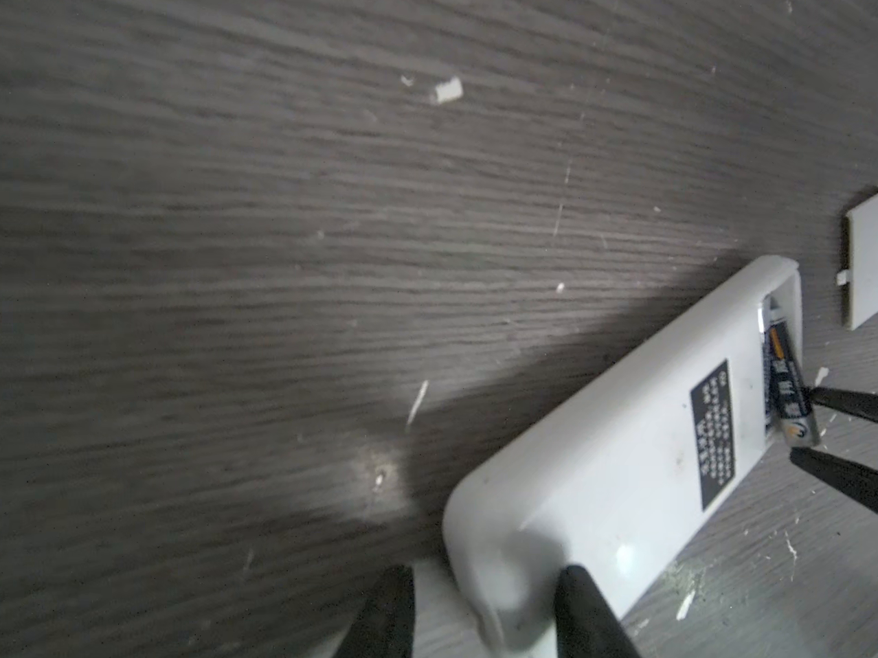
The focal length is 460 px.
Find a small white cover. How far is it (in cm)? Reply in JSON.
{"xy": [871, 259], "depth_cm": 18.8}
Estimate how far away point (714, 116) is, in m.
0.127
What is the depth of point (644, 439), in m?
0.104
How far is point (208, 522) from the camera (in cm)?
7.8
